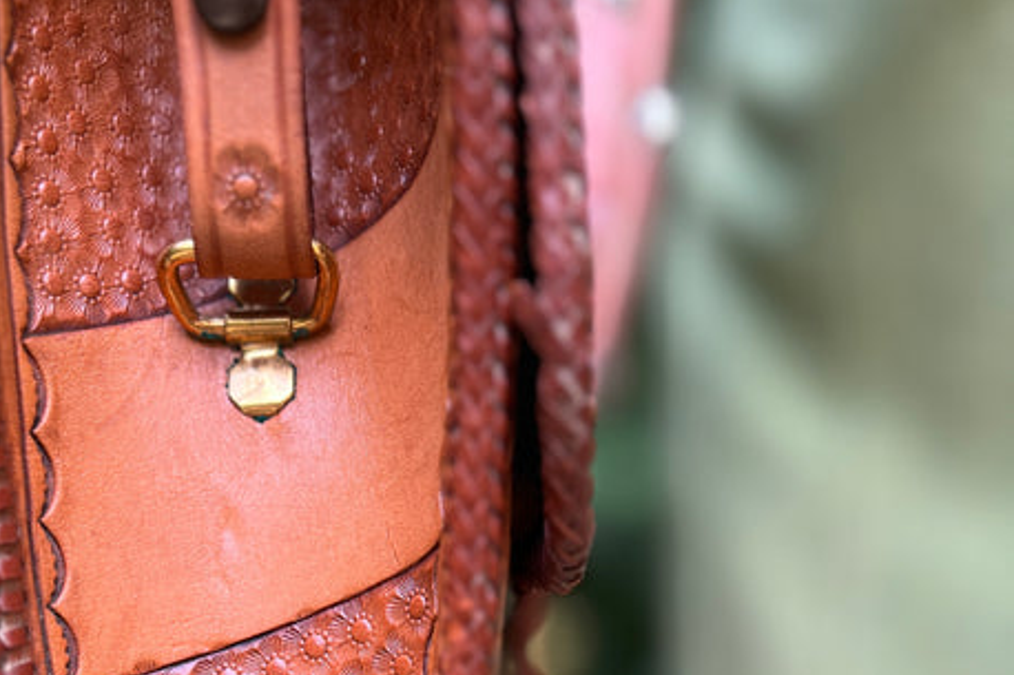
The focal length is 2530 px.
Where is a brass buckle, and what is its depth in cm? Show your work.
Pixel: (253, 326)
Edges: (160, 260), (295, 368)
Size in pixels = √((295 − 160)² + (368 − 260)²) = 173 px
Physical size ≈ 2.6 cm
Depth = focal length × physical size ÷ size in pixels = 2530 × 2.6 ÷ 173 = 38.0 cm
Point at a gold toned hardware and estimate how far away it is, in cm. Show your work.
Pixel: (249, 317)
Edges: (164, 297), (333, 310)
Size in pixels = √((333 − 164)² + (310 − 297)²) = 169 px
Physical size ≈ 2.6 cm
Depth = focal length × physical size ÷ size in pixels = 2530 × 2.6 ÷ 169 = 38.9 cm
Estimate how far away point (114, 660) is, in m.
0.39
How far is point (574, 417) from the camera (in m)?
0.35
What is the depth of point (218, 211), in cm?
36.7
